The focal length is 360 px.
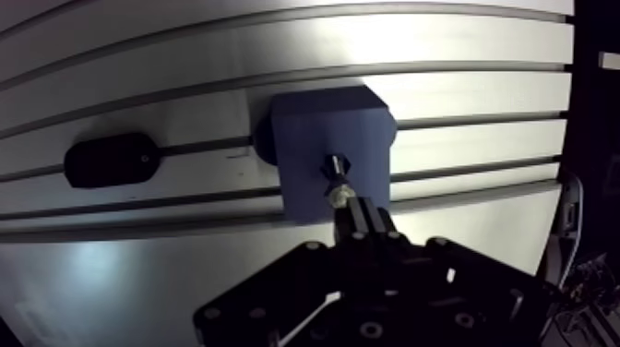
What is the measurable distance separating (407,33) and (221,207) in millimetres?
224

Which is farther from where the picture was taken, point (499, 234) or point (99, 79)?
point (499, 234)

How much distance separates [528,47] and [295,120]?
0.23m

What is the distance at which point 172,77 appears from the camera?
0.883 ft

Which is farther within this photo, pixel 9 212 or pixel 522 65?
pixel 9 212

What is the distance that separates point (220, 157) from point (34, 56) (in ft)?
0.69

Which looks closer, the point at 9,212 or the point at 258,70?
the point at 258,70

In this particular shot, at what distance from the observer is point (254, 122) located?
0.29 metres

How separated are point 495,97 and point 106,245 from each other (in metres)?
0.41

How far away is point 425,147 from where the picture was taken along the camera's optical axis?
0.989ft

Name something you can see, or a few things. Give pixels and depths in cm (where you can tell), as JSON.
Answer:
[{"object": "slotted aluminium table", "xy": [166, 56], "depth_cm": 26.2}, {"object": "small shiny bolt", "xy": [339, 196]}, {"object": "blue block", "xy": [309, 129], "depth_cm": 21.9}]

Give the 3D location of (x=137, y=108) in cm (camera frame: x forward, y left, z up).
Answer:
(28.0, 13.7, 5.9)

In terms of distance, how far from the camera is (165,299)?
362 millimetres

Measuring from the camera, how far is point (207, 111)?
0.28m

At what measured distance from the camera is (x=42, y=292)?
36.5 cm

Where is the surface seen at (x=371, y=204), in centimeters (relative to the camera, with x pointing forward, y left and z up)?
(16.7, -3.6, -1.3)

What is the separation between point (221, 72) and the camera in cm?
27.0

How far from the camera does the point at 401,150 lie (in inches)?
11.92
